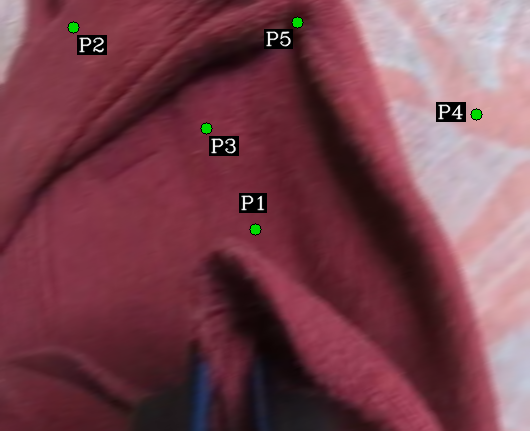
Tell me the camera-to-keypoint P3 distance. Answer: 0.198 m
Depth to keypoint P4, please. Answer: 0.141 m
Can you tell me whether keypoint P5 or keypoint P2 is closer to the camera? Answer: keypoint P5
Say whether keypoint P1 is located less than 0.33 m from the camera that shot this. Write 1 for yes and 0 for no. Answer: 1
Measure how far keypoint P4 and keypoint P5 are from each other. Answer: 0.072 m
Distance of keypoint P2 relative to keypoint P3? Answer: 0.160 m
